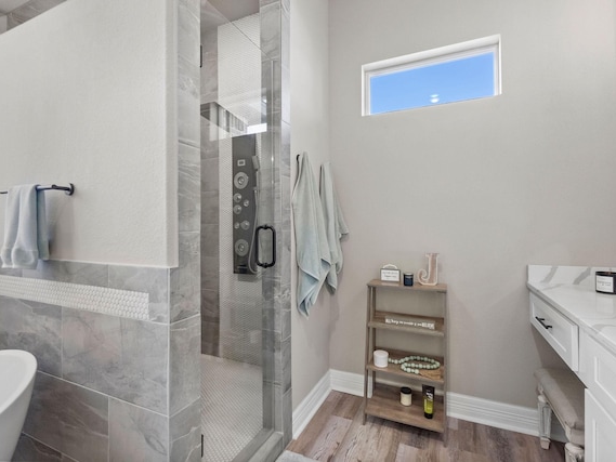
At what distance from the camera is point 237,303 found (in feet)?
5.06

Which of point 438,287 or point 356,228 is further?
point 356,228

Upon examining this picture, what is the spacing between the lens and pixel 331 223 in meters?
2.02

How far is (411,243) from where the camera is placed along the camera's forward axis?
80.3 inches

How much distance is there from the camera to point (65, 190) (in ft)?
4.14

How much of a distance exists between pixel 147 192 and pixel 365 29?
2042 mm

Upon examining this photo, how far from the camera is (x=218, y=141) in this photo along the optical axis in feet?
4.52

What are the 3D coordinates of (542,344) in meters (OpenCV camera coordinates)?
(1.43, 0.69, 1.72)

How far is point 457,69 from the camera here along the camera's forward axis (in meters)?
2.02

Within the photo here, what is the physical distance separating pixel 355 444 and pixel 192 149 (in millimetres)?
1794

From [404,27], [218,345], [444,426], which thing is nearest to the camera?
[218,345]

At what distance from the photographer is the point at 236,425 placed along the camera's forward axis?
151 centimetres

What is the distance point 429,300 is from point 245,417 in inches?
53.3

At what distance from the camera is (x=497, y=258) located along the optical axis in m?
1.81

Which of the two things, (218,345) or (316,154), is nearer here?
(218,345)

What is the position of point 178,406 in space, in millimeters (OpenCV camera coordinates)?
(-458, 621, 1051)

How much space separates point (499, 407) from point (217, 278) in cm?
191

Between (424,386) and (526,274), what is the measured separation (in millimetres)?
983

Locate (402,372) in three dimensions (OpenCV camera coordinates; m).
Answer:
(0.59, 0.88, 1.79)

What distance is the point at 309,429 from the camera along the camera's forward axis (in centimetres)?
184

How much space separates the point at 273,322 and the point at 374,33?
2172 millimetres

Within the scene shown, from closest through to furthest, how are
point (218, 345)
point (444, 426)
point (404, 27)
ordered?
point (218, 345), point (444, 426), point (404, 27)
